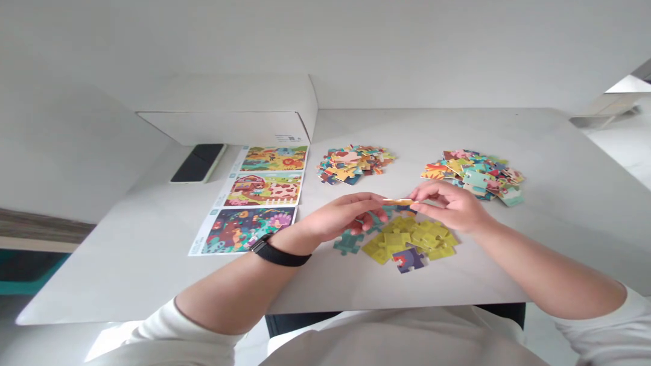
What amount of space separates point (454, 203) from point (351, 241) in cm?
21.1

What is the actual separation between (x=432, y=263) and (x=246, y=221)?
0.382m

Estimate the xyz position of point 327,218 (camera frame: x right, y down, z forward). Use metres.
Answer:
(0.004, 0.069, 0.277)

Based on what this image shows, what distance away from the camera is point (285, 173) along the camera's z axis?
19.97 inches

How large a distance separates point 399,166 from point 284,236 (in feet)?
1.106

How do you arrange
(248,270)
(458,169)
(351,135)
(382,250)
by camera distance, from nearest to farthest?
(248,270) < (382,250) < (458,169) < (351,135)

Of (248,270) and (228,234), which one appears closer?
(248,270)

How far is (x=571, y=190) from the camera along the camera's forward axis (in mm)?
320

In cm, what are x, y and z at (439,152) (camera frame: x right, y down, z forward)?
(30.6, -11.1, 46.3)

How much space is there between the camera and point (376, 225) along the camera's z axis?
1.215ft

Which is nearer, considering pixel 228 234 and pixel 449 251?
pixel 449 251

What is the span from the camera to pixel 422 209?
0.266 m

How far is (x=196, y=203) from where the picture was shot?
0.535m

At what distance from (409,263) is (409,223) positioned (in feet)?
0.321

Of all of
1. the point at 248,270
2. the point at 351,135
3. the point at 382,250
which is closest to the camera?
the point at 248,270

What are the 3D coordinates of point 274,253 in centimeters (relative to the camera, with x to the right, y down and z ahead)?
(-6.7, 13.1, 28.1)

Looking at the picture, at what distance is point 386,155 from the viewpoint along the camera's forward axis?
1.595 ft

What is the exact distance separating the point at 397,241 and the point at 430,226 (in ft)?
0.266

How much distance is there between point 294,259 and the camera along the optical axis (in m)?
0.291

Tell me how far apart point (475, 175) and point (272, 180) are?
0.479 metres

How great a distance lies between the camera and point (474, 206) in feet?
0.762

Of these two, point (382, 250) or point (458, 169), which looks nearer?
point (382, 250)

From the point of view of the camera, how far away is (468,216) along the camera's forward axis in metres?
0.232
